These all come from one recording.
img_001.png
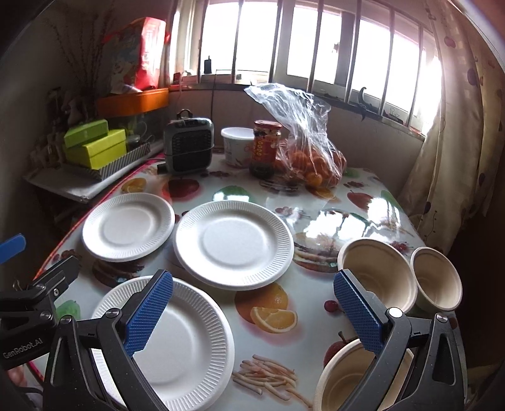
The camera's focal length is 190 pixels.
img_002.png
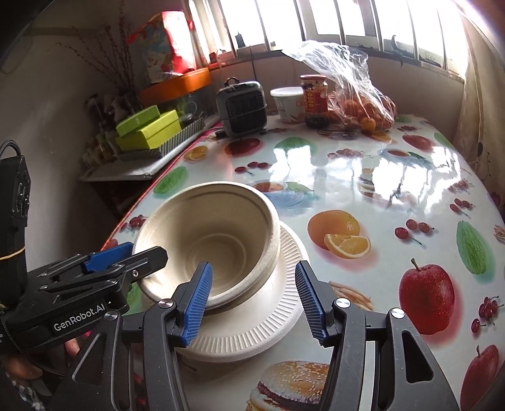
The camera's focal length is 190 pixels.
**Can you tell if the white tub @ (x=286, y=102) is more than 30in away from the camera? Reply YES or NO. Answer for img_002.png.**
NO.

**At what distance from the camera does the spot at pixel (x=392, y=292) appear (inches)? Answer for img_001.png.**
Approx. 8.3in.

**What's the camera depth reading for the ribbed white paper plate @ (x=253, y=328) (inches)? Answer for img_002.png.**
Approx. 5.6in.

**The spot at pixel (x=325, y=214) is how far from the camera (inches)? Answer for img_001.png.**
Approx. 14.7in.

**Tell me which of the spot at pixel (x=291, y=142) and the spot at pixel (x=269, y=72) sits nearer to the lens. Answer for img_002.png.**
The spot at pixel (x=291, y=142).

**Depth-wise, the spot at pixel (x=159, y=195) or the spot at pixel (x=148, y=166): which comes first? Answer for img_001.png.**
The spot at pixel (x=159, y=195).

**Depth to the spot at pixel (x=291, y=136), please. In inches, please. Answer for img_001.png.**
Approx. 18.3in.

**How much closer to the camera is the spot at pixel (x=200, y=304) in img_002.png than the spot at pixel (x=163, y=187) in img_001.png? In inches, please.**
12.2in.

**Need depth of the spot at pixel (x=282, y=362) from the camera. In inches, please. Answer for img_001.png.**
Approx. 6.3in.

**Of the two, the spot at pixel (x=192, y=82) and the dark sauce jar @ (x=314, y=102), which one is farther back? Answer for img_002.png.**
The spot at pixel (x=192, y=82).

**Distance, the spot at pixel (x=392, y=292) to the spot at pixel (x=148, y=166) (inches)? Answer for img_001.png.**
Approx. 24.0in.

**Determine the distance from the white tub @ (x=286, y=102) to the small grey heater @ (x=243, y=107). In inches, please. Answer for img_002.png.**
Approx. 4.7in.

